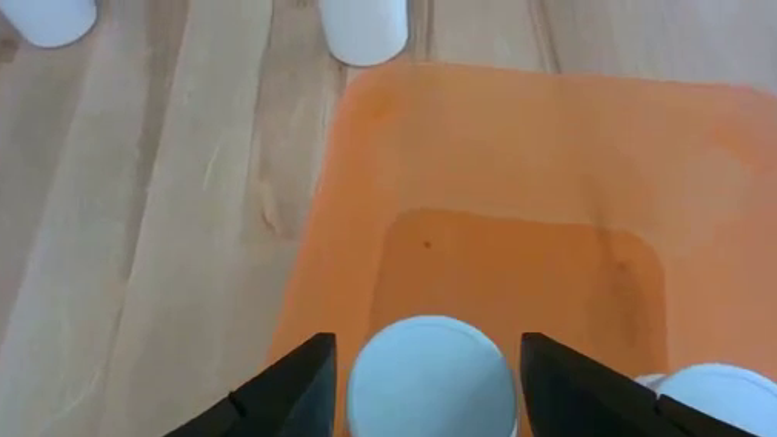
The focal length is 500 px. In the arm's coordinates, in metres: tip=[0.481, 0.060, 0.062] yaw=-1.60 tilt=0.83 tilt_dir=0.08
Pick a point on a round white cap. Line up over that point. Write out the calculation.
Round white cap: at (431, 385)
Spot straight below the gripper: (441, 361)
Gap right in the picture: about -0.003 m
Gap up in the picture: about -0.006 m
Picture right, in the arm's axes = (cos(yaw), sin(yaw)) = (cos(-1.60), sin(-1.60)) = (-0.029, -1.000)
Picture up, in the arm's axes = (-sin(yaw), cos(yaw)) = (1.000, -0.029)
Move = gap right * picture right + gap up * picture up = -0.003 * (-0.029, -1.000) + (-0.006) * (1.000, -0.029) = (-0.006, 0.003) m
Goal = tip + move = (0.481, 0.060) + (-0.006, 0.003) = (0.475, 0.063) m
Length of the move = sqrt((-0.006)^2 + 0.003^2) = 0.007 m
Lined up already (within 0.02 m)? 0.007 < 0.02, so yes
